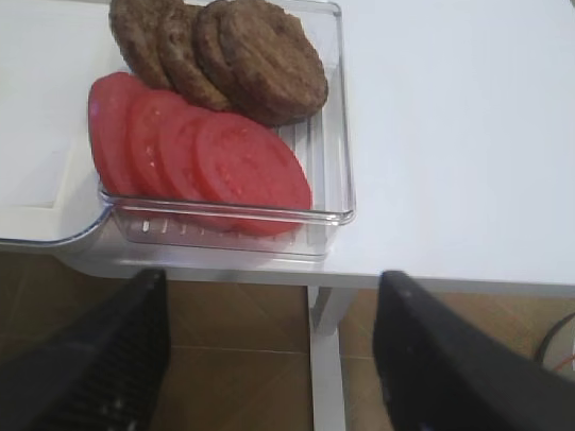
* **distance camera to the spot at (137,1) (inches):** 12.1
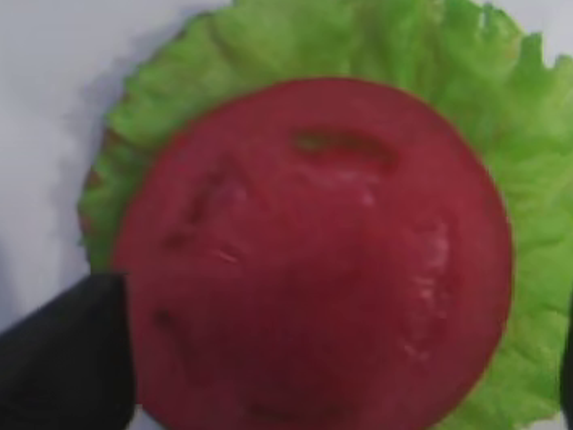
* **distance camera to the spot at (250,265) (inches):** 5.9
